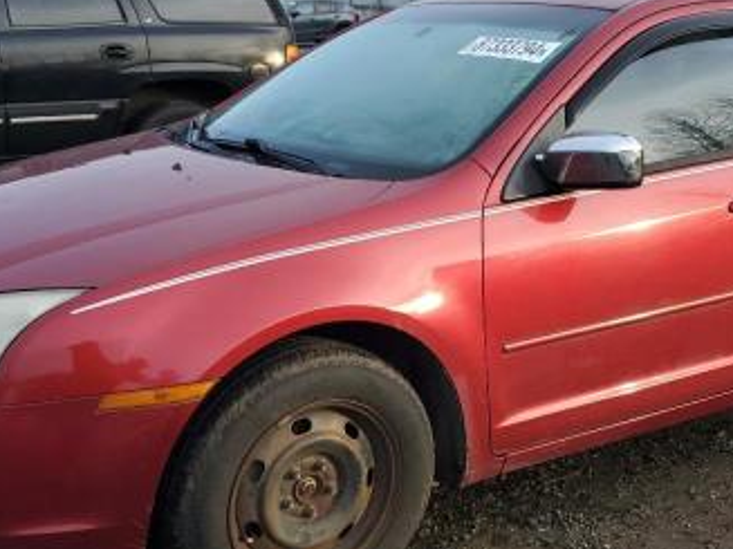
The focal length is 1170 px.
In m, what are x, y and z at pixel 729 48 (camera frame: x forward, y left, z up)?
(3.76, -1.18, 0.74)

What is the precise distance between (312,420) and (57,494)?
636 mm

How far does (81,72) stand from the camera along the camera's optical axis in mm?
7659

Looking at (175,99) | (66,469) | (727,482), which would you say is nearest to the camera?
(66,469)

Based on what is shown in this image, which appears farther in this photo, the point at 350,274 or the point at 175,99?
the point at 175,99

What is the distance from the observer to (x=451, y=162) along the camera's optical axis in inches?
126

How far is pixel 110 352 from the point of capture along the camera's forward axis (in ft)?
8.73

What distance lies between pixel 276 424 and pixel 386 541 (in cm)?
51

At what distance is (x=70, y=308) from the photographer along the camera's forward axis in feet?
8.77

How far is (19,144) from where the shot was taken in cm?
761

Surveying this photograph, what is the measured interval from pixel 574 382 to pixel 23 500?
1.55 metres

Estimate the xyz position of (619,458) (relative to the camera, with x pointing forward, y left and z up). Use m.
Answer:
(4.10, -0.90, -0.65)

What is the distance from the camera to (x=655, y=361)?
3.51 m

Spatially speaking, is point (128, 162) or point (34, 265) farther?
point (128, 162)

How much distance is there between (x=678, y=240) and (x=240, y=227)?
134 centimetres

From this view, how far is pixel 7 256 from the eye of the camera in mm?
2860

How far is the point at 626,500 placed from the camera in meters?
3.77

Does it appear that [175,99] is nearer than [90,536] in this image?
No

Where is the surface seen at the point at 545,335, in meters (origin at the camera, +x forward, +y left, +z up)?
(3.24, -0.50, -0.17)

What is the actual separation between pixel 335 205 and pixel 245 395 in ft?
1.88

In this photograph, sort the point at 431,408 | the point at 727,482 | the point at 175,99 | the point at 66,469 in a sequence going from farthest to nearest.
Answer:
1. the point at 175,99
2. the point at 727,482
3. the point at 431,408
4. the point at 66,469

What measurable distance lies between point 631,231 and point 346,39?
1503 mm

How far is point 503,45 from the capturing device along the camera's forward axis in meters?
3.63
